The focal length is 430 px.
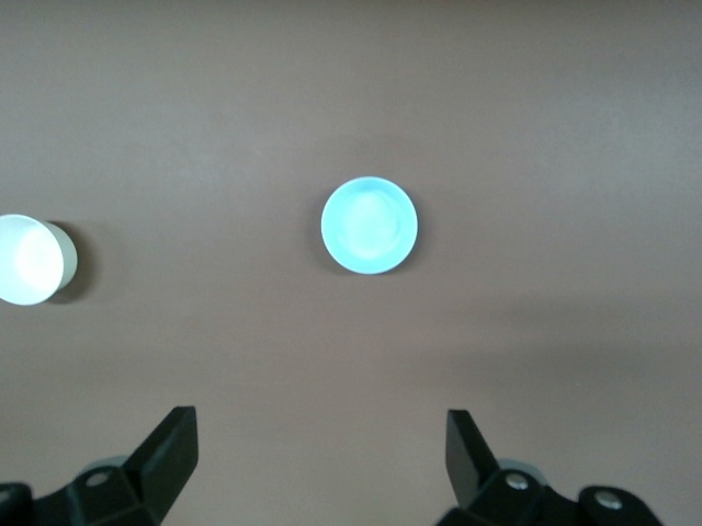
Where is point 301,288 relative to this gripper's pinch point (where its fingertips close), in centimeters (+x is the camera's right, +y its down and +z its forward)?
(-6.2, -2.6, 42.6)

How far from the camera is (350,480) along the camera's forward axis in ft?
2.044

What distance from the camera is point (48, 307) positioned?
0.605m

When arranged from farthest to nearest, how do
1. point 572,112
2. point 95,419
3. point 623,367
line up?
point 95,419
point 623,367
point 572,112

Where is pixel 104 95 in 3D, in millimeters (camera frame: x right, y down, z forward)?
(-335, -228, 566)

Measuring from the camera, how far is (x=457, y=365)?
59.4 cm

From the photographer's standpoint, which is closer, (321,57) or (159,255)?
(321,57)

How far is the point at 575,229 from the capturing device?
0.563 m

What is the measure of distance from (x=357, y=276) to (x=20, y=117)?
20.00 inches

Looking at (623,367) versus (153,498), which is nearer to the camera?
(153,498)

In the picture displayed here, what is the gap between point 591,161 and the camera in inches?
21.70

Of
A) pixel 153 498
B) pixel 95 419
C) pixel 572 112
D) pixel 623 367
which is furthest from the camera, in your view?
pixel 95 419

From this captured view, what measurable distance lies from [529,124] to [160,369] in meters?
0.612

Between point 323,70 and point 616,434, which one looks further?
point 616,434

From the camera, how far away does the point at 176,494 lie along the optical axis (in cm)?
13.4

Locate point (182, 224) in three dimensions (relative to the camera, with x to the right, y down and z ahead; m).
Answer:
(-0.236, -0.056, 0.584)

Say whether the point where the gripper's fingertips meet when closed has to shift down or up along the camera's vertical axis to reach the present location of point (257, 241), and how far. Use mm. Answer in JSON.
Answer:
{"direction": "up", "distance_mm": 91}

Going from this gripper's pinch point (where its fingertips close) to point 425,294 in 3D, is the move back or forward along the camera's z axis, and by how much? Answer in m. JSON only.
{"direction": "forward", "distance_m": 0.420}

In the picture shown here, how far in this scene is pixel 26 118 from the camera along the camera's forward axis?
1.882 ft

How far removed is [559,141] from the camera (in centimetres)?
55.0

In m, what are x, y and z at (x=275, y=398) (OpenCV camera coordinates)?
(-0.112, 0.193, 0.612)

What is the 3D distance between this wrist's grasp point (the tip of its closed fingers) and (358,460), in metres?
0.509

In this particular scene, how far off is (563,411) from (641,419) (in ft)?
0.359

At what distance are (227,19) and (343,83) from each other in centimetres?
17.3

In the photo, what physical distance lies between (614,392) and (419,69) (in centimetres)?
51.7

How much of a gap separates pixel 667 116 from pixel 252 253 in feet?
1.876

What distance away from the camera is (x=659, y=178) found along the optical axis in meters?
0.550
